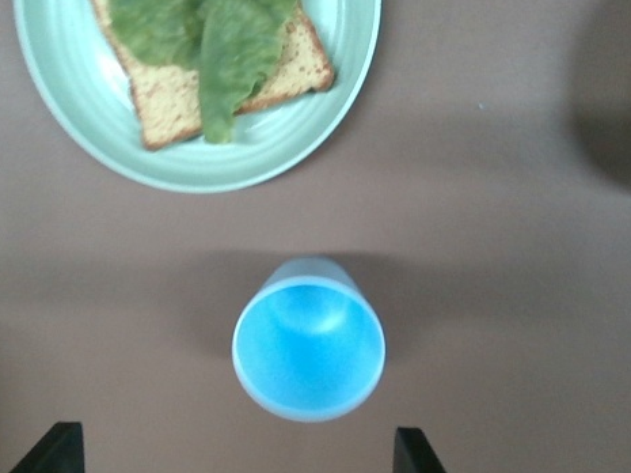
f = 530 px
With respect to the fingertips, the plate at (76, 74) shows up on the left side of the frame.
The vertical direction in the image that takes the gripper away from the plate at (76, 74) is down.
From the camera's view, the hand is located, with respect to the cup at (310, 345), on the left.
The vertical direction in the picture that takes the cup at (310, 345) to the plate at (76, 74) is up.
